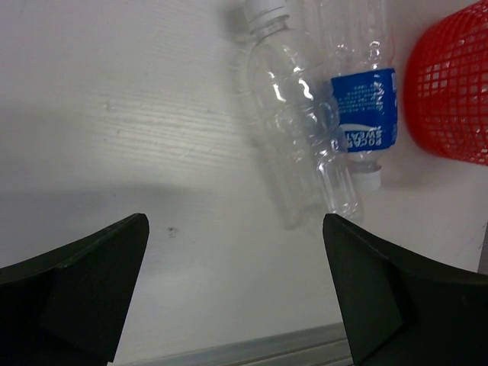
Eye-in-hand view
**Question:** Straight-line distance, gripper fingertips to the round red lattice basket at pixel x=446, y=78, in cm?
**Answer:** About 29.3 cm

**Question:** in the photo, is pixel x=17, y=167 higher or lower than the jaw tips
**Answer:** Higher

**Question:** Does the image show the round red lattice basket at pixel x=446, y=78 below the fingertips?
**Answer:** Nope

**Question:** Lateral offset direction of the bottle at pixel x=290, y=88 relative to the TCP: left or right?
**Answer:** Right

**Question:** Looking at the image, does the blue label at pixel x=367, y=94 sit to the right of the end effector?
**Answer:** Yep

